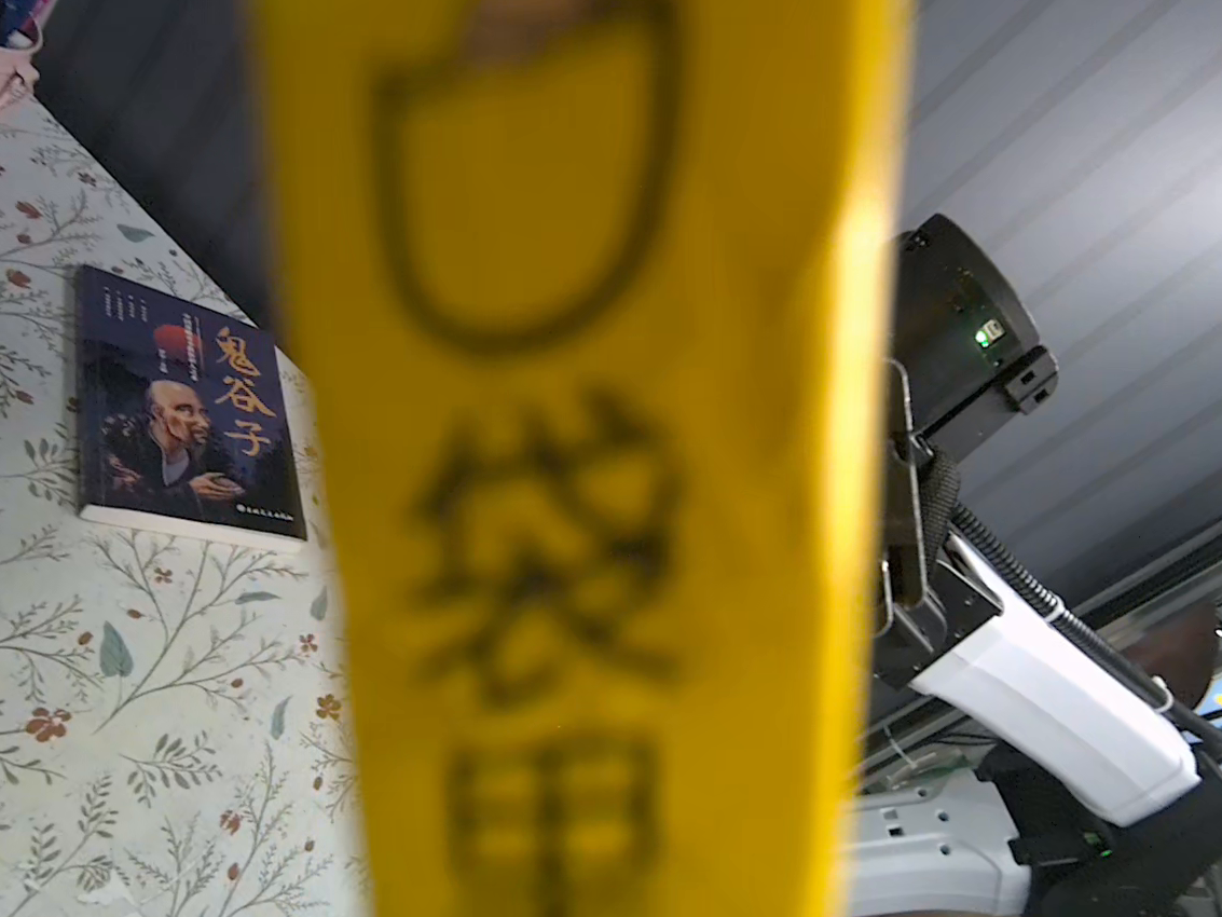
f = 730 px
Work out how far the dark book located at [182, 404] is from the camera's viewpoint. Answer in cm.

53.6 cm

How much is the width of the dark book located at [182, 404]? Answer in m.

0.149 m

